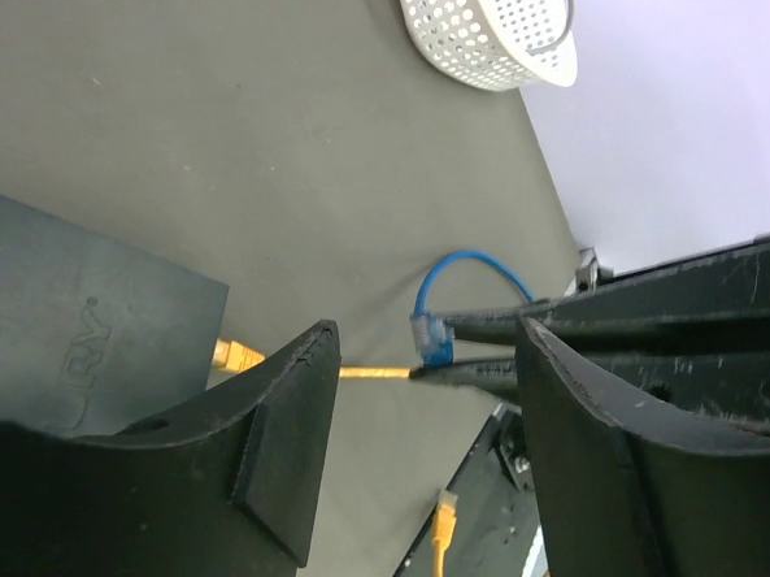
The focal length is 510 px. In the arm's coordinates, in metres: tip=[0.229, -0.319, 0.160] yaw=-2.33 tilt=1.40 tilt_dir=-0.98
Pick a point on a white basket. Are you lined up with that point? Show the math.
White basket: at (486, 30)
Spot straight below the gripper: (178, 387)
Error right in the image ≈ 0.151 m
Error up in the image ≈ 0.301 m
Image right, in the arm's axes = (cos(yaw), sin(yaw)) = (cos(-2.33), sin(-2.33)) = (-0.688, -0.725)
Image up, in the arm's axes = (-sin(yaw), cos(yaw)) = (0.725, -0.688)
Move = error right * image right + error up * image up = 0.151 * (-0.688, -0.725) + 0.301 * (0.725, -0.688) = (0.114, -0.317) m
Goal = tip + move = (0.229, -0.319) + (0.114, -0.317) = (0.343, -0.636) m
Distance to move = sqrt(0.114^2 + (-0.317)^2) = 0.337 m
Lined up (within 0.02 m)? 0.337 >= 0.02, so no
